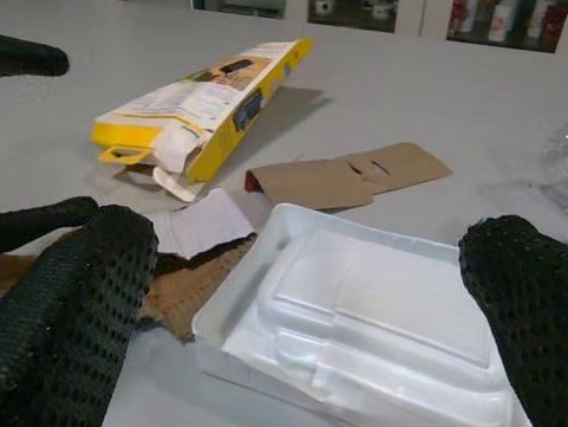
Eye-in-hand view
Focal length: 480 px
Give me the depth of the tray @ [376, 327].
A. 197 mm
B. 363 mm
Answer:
A. 197 mm
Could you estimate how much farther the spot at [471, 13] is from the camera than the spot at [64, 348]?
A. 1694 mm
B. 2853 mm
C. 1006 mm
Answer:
C. 1006 mm
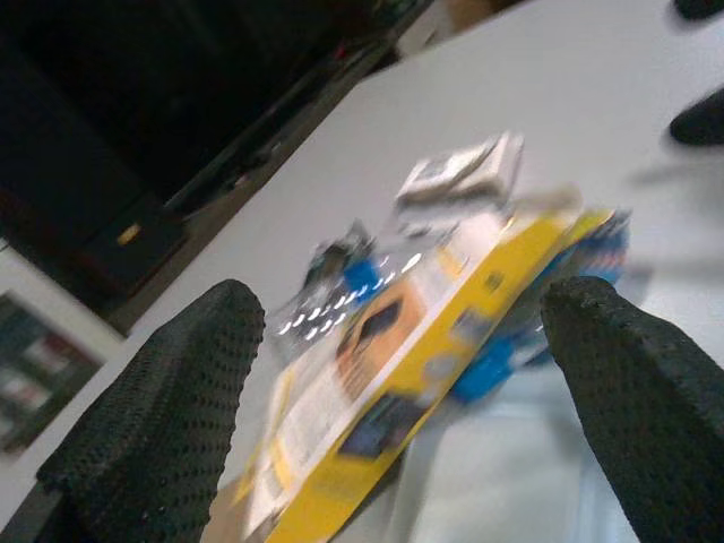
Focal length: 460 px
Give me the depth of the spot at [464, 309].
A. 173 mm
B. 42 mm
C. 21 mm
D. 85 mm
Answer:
A. 173 mm
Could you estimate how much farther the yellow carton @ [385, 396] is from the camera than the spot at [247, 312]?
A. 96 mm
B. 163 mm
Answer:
A. 96 mm
